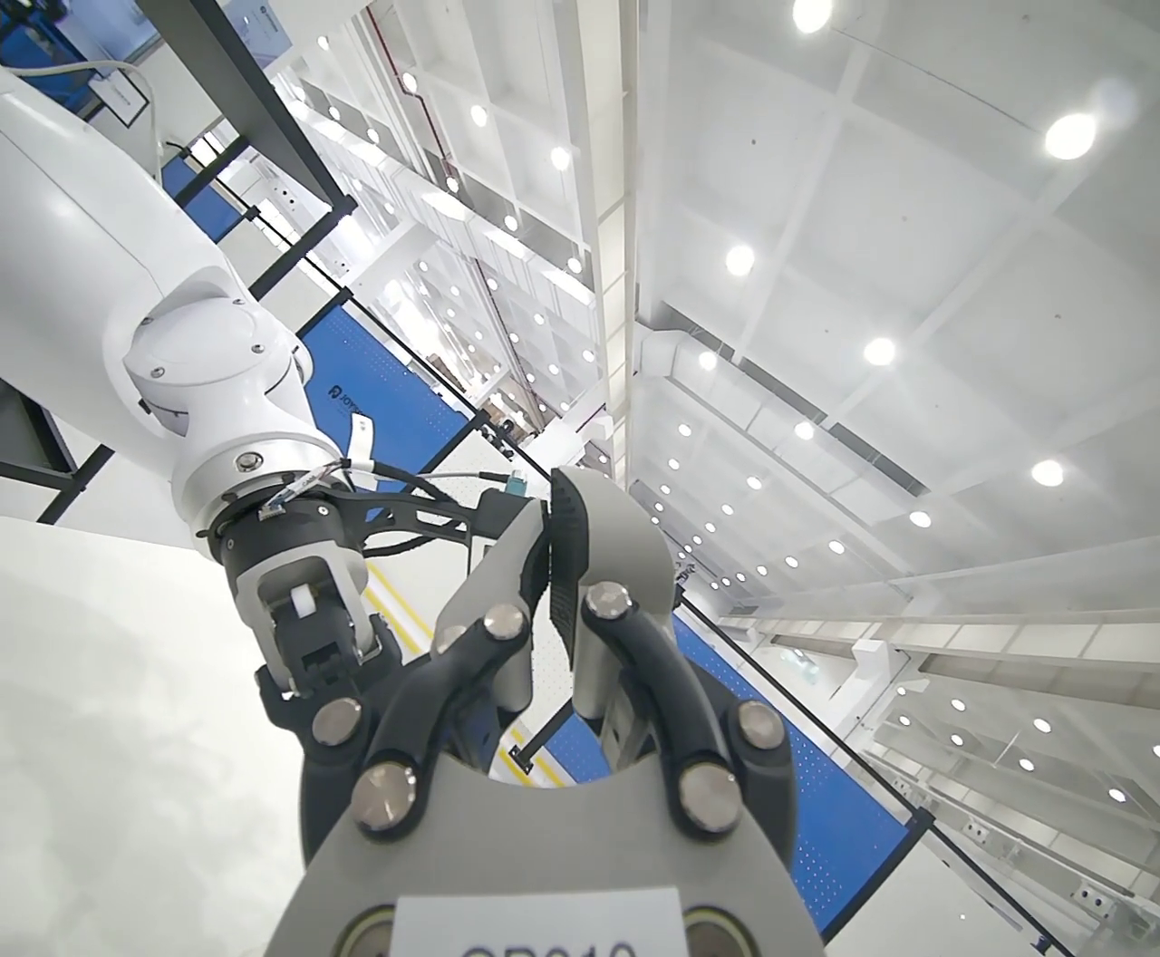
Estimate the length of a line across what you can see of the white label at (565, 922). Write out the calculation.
Actual size ≈ 3.2 cm
Edges: (395, 922), (682, 922)
Size in the image = 682 - 395 = 287 px
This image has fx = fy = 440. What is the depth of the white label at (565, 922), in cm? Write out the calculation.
Depth = focal length * actual size / size in the image = 440 * 3.2 / 287 = 4.9 cm
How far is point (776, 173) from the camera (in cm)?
252.5
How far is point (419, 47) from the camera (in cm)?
319.6
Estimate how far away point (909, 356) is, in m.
2.765
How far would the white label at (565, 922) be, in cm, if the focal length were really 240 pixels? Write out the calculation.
Depth = focal length * actual size / size in the image = 240 * 3.2 / 287 = 2.7 cm
